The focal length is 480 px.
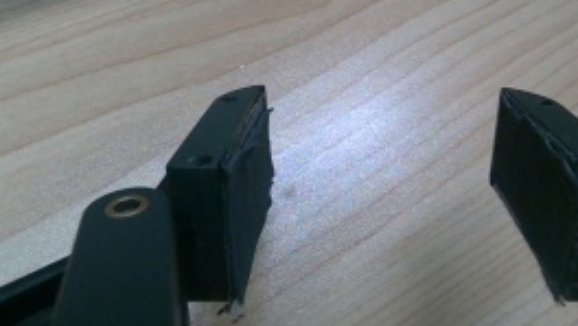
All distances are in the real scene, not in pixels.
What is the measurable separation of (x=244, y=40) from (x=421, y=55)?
0.055 metres

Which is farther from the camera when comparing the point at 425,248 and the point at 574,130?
the point at 425,248

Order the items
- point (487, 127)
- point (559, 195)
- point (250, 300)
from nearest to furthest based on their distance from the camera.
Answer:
point (559, 195) → point (250, 300) → point (487, 127)

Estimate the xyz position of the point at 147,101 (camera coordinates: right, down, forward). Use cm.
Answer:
(-3.6, -1.6, 12.9)

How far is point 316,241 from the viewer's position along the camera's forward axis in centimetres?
12.0

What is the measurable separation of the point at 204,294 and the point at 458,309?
0.068m

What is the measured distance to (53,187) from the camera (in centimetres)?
11.9

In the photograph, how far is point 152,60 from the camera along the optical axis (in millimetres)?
134

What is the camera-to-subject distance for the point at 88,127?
0.412ft

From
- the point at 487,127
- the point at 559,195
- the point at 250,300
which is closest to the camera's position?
the point at 559,195

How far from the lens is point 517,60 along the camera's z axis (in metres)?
0.147

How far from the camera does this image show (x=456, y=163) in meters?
0.131

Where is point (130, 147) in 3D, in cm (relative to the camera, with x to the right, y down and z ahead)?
(-3.9, -0.4, 12.5)

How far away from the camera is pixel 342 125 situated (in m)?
0.132

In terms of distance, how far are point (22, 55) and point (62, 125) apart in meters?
0.023

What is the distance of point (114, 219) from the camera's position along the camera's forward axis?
0.071 meters

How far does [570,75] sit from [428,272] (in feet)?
0.284

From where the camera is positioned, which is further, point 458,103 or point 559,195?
point 458,103

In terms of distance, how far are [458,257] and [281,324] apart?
4.8 cm

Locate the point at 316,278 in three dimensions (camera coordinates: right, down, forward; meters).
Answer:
(0.007, 0.028, 0.117)

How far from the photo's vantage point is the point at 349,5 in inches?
5.84

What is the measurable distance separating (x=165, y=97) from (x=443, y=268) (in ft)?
0.280

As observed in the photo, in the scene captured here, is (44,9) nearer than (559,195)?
No
